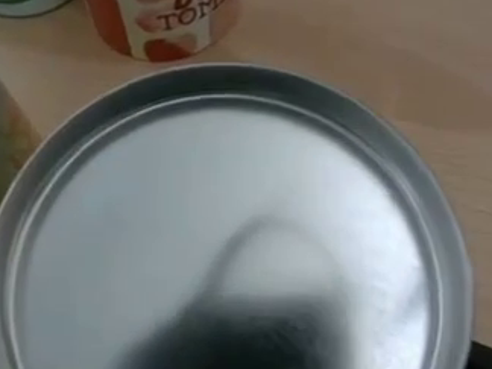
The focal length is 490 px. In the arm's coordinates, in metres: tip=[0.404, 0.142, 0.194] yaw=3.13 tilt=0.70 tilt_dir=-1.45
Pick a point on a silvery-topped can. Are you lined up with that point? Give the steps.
Silvery-topped can: pixel (2, 0)
Going straight down, the gripper lands at: (224, 339)
Gap right in the picture ≈ -0.086 m
Gap up in the picture ≈ 0.142 m
Picture right, in the arm's axes = (cos(yaw), sin(yaw)) = (cos(3.13), sin(3.13)) = (-1.000, 0.012)
Picture up, in the arm's axes = (-sin(yaw), cos(yaw)) = (-0.012, -1.000)
Move = gap right × picture right + gap up × picture up = -0.086 × (-1.000, 0.012) + 0.142 × (-0.012, -1.000) = (0.084, -0.143) m
Target = tip + move = (0.404, 0.142) + (0.084, -0.143) = (0.488, -0.001) m
Length of the move = √(0.084² + (-0.143)²) = 0.166 m
Lined up (within 0.02 m)? 0.166 ≥ 0.02, so no
